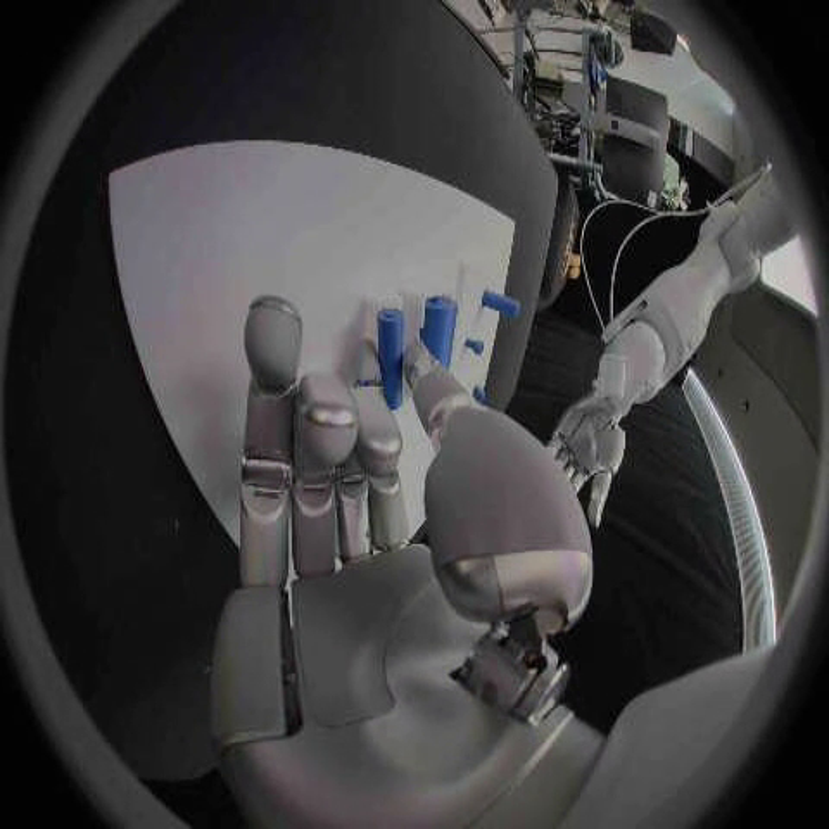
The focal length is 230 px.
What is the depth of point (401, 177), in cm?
11.5
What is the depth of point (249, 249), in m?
0.074
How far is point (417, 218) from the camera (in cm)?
13.8
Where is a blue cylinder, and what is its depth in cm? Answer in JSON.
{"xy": [441, 311], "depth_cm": 15.1}
